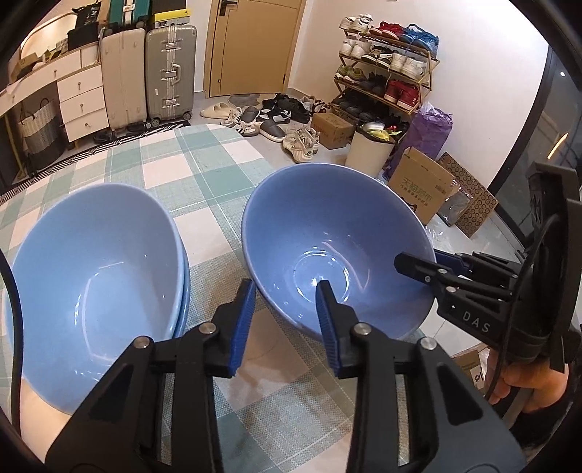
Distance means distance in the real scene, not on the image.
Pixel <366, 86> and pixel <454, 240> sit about 1.43 metres from each other.
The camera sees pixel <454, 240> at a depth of 1.26 metres.
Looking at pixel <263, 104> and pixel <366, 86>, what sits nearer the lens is pixel <366, 86>.
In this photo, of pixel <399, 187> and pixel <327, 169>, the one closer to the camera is pixel <327, 169>.
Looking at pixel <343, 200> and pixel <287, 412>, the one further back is pixel <343, 200>.
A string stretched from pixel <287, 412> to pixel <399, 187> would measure 1.51 metres.
